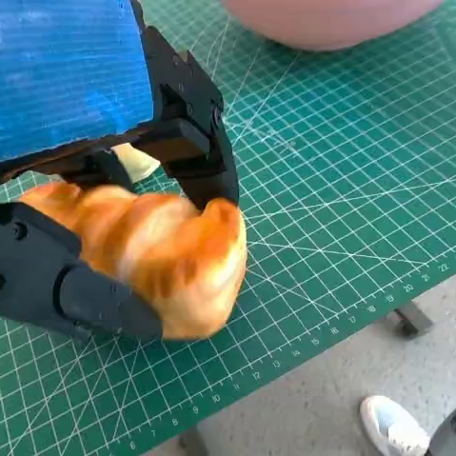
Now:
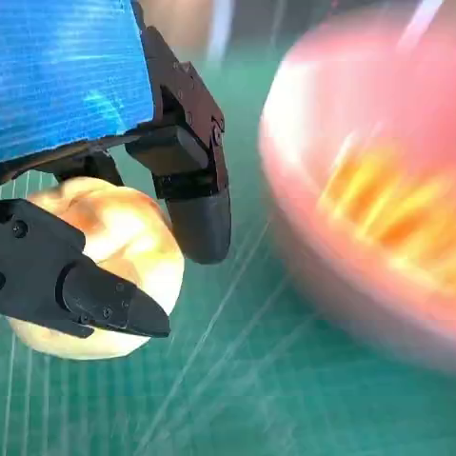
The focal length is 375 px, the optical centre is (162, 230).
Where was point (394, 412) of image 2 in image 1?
[377, 98]
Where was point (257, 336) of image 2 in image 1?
[248, 94]
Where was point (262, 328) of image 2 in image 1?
[250, 89]
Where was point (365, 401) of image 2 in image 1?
[351, 100]
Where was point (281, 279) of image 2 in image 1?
[253, 55]
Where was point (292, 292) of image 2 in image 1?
[266, 59]
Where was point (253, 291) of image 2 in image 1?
[233, 70]
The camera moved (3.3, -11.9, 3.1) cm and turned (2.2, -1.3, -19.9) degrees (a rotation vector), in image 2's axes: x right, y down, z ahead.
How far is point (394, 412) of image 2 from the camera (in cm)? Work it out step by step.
Same point in image 1: (377, 98)
Lens distortion: small
Without the rotation = (377, 98) rotated by (-2.2, 1.3, 19.9) degrees = (416, 194)
Disparity in y = 194 - 412 = -218 px
Pixels from centre = 194 - 230 = -36 px
Depth = (focal length × move down - pixels from centre × move ahead) / disparity = (375 × (-11.9) - (-36) × 3.1) / (-218) = (-4462.5 - (-111.6)) / (-218) = -4350.9 / (-218) = 20.0 cm
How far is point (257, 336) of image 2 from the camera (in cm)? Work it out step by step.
Same point in image 1: (248, 94)
Lens distortion: small
Without the rotation = (248, 94) rotated by (-2.2, 1.3, 19.9) degrees = (294, 147)
Disparity in y = 147 - 336 = -189 px
Pixels from centre = 147 - 230 = -83 px
Depth = (focal length × move down - pixels from centre × move ahead) / disparity = (375 × (-11.9) - (-83) × 3.1) / (-189) = (-4462.5 - (-257.3)) / (-189) = -4205.2 / (-189) = 22.2 cm
